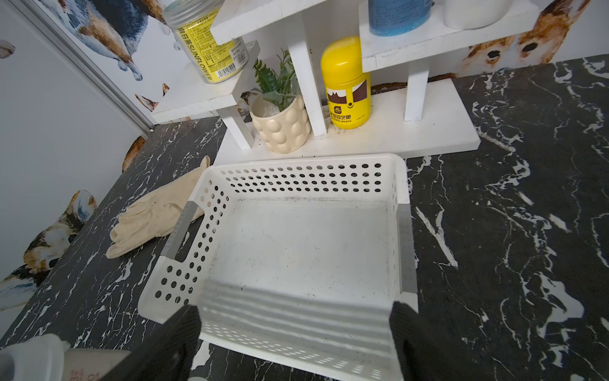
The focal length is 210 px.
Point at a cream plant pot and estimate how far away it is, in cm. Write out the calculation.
Position in the image: (284, 130)
Opposite edges: (256, 129), (307, 114)
Apparent span = √((307 − 256)² + (129 − 114)²) = 53 px
Real span ≈ 9.3 cm
Distance from the camera = focal length × real span ÷ apparent span = 210 × 9.3 ÷ 53 = 36.8 cm
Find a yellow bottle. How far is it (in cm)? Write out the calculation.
Position in the image: (345, 80)
Opposite edges: (325, 87), (370, 78)
Apparent span = √((370 − 325)² + (87 − 78)²) = 46 px
Real span ≈ 6.8 cm
Distance from the camera = focal length × real span ÷ apparent span = 210 × 6.8 ÷ 46 = 31.0 cm
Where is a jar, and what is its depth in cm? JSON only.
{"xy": [189, 16], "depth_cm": 26.2}
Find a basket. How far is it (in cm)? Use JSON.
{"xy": [295, 271], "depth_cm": 29.7}
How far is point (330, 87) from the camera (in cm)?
33.6
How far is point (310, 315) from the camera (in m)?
0.262
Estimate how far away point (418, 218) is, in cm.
28.5
